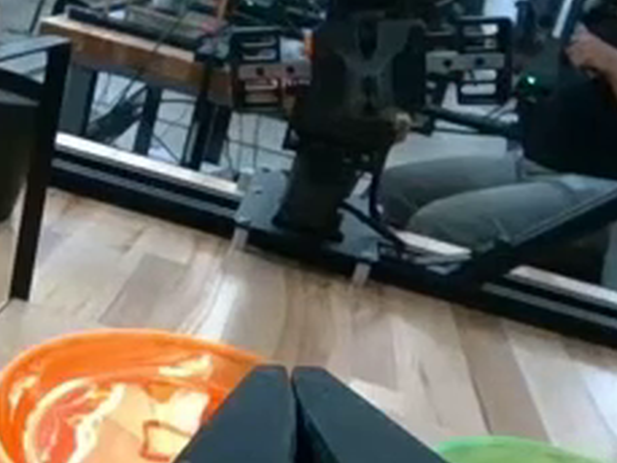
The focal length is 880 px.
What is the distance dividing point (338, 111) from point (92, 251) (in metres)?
0.225

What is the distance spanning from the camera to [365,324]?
2.213 ft

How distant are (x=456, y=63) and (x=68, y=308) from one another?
30.2cm

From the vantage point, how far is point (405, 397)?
22.74 inches

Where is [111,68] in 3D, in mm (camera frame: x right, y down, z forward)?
(-409, -337, 1783)

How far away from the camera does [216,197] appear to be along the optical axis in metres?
0.809

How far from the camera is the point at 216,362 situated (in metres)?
0.405

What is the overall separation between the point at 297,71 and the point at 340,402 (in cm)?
53.0

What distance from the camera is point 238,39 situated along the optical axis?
1.968ft

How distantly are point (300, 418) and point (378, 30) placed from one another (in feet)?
1.688

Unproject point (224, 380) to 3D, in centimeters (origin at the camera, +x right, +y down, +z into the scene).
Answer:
(-3.9, 6.9, 40.2)

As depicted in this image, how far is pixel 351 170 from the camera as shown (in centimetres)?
75.4

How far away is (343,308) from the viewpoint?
0.692 meters

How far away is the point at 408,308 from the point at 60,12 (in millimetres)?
1466

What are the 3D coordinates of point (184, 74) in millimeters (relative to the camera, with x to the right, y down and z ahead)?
(-256, -321, 1775)

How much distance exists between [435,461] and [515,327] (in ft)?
2.329

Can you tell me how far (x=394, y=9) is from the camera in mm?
594

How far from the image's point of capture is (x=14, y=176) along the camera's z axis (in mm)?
629
